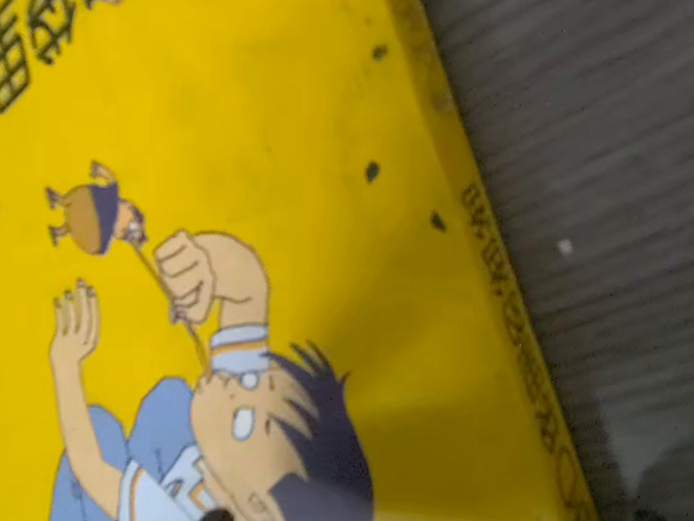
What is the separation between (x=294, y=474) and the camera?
0.359 feet

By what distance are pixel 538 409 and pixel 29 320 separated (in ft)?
0.33

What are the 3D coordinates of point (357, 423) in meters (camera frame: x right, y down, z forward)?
(0.002, 0.022, 0.101)

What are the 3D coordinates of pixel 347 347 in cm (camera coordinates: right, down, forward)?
(0.1, 1.1, 9.9)

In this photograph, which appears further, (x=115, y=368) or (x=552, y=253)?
(x=115, y=368)

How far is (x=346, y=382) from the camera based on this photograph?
0.10 meters

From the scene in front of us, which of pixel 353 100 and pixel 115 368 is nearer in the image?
pixel 353 100

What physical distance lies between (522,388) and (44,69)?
97 mm

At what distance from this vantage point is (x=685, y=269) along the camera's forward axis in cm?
8.2

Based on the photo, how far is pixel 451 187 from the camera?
0.09 m

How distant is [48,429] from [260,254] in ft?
0.21

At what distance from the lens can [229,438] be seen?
0.12 metres

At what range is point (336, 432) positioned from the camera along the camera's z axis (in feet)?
0.34

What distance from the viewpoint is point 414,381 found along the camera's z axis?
9.4 cm

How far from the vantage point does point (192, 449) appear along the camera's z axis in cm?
12.1

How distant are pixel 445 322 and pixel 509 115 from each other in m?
0.03

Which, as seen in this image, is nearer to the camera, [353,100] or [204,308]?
[353,100]

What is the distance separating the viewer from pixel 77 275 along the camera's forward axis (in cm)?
12.8

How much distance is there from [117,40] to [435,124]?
5.8 centimetres

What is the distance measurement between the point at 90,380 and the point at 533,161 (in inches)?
3.56

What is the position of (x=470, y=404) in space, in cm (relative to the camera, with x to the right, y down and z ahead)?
(1.7, 1.8, 9.1)
